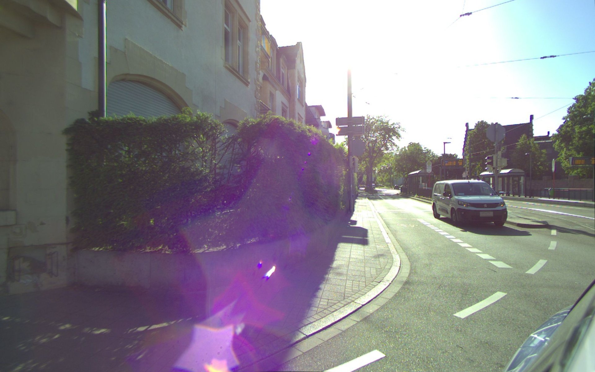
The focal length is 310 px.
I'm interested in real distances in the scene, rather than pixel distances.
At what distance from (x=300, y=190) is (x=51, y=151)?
146 inches

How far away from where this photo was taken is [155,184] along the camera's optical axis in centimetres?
417

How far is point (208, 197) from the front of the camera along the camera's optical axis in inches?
170

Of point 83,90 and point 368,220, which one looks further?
point 368,220

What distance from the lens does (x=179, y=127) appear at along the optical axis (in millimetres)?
4240

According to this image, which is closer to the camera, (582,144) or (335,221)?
(335,221)

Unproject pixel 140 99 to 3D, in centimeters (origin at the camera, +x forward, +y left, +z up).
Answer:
(615, 306, 160)

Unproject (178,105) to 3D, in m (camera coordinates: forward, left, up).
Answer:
(7.38, 2.74, 1.77)

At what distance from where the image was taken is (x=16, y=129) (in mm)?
4117

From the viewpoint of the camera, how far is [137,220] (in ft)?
13.6

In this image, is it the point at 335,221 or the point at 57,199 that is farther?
the point at 335,221

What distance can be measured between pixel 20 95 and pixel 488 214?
44.0 ft

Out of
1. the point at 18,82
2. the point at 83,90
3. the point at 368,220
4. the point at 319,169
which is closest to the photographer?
the point at 18,82

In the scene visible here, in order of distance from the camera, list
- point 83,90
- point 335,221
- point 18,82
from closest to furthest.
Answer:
point 18,82, point 83,90, point 335,221

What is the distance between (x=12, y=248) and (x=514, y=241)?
10602 mm

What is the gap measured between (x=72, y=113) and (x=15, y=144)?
796 millimetres

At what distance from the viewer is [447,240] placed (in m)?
8.70

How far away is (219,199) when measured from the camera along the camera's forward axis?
169 inches

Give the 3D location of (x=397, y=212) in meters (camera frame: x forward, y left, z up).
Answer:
(17.62, -5.93, -1.67)

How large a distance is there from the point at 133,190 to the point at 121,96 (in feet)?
7.88

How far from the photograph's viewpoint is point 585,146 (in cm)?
5106

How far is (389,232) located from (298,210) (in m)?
5.93

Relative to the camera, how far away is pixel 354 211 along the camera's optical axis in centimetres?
1773
